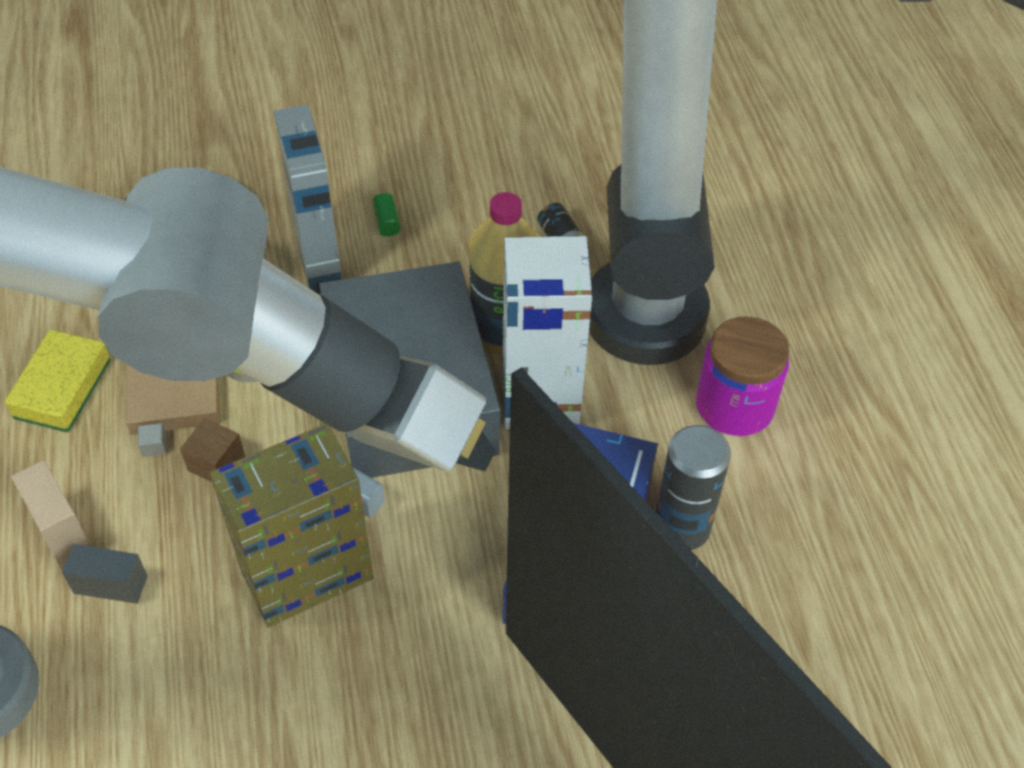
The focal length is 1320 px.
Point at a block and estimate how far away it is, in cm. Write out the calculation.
Location: (211, 448)
Opposite edges: (195, 474), (230, 429)
Size in the image = √((230 − 195)² + (474 − 429)²) = 57 px
Actual size ≈ 5.4 cm
Distance from the camera = focal length × actual size ÷ size in the image = 1320 × 5.4 ÷ 57 = 125.1 cm
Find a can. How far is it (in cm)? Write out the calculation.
Location: (693, 482)
Opposite edges: (662, 478), (720, 493)
Size in the image = √((720 − 662)² + (493 − 478)²) = 60 px
Actual size ≈ 5.1 cm
Distance from the camera = focal length × actual size ÷ size in the image = 1320 × 5.1 ÷ 60 = 112.2 cm
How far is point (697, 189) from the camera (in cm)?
118.8
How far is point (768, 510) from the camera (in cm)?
123.4
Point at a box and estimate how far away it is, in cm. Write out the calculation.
Location: (50, 510)
Opposite edges: (28, 468), (70, 547)
Size in the image = √((70 − 28)² + (547 − 468)²) = 89 px
Actual size ≈ 7.9 cm
Distance from the camera = focal length × actual size ÷ size in the image = 1320 × 7.9 ÷ 89 = 117.2 cm
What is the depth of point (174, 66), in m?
1.59
